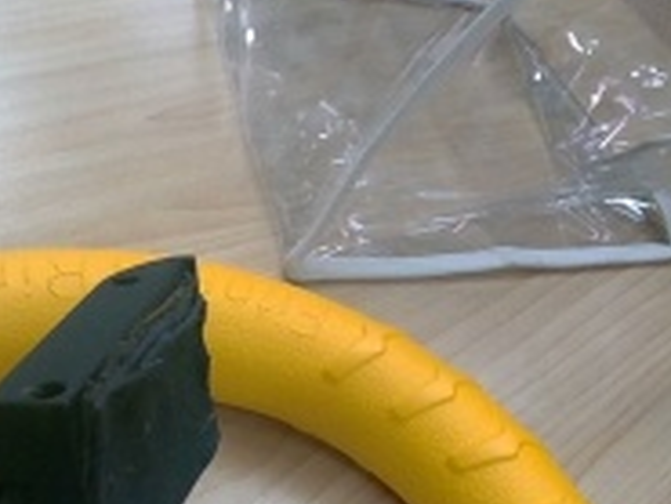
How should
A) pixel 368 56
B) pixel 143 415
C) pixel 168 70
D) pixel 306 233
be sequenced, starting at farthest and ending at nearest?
pixel 368 56, pixel 168 70, pixel 306 233, pixel 143 415

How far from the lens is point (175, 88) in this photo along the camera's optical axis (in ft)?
1.24

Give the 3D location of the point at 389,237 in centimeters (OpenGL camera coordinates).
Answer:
(2.4, 0.6, -33.5)

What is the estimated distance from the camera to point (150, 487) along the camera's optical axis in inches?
3.39

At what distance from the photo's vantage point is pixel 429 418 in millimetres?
218

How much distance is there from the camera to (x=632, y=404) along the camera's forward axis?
0.30 meters

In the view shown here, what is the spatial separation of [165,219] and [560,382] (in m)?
0.17

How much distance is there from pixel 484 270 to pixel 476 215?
0.04 m

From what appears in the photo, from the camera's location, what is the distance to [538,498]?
20.3 centimetres

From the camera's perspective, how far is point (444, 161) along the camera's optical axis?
387 millimetres

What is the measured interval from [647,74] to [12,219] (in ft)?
1.34

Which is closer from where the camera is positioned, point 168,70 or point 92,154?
point 92,154

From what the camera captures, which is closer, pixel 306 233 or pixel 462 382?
pixel 462 382

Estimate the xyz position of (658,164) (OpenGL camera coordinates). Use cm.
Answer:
(18.4, 5.0, -43.8)

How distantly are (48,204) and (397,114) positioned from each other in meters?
0.13

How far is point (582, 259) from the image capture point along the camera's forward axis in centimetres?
35.3

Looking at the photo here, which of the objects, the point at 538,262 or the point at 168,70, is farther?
the point at 168,70

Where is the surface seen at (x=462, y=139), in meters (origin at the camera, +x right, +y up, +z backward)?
(0.066, 0.057, -0.407)

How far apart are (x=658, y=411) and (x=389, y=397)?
13.8 centimetres

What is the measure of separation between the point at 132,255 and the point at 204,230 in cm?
7.7

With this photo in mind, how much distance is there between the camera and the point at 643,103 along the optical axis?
0.49 m

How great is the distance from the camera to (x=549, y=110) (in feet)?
1.48

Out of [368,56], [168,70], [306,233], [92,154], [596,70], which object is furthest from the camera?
[596,70]
